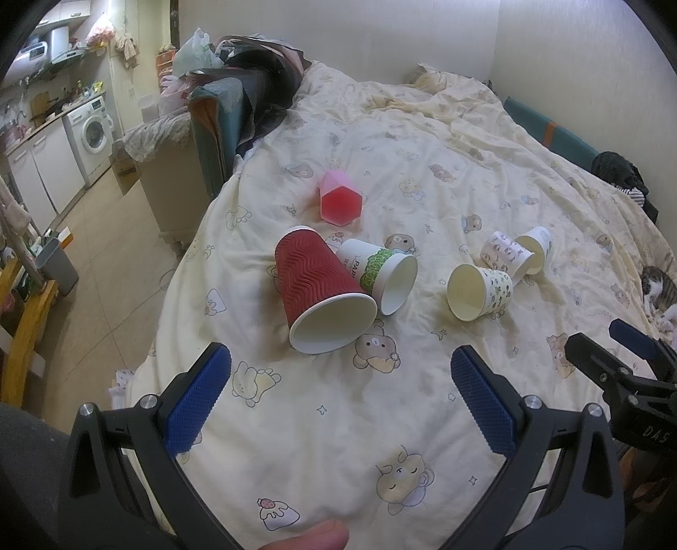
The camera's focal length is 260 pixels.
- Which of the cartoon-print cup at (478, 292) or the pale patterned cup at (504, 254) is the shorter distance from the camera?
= cartoon-print cup
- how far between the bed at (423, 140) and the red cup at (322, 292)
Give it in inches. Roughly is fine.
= 26
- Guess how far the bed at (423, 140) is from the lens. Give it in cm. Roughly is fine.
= 68
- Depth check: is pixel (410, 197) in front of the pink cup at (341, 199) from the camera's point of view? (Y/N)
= N
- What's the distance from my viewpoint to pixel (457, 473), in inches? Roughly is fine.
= 7
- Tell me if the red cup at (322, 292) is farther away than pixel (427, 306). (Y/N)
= N
